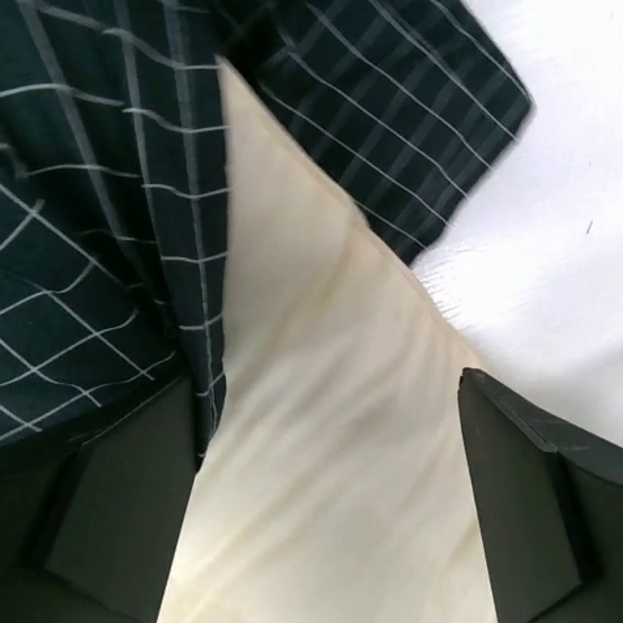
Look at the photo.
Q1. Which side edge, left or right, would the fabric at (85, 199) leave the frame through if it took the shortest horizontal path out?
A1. left

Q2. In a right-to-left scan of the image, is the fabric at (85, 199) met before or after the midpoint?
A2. after

